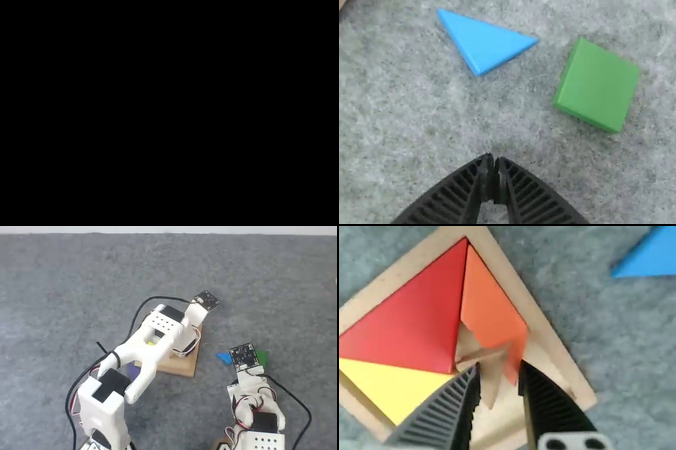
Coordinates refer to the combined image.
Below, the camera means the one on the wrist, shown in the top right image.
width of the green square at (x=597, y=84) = 3.6 cm
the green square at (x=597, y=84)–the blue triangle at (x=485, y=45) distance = 5.7 cm
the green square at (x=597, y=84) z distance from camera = 14.3 cm
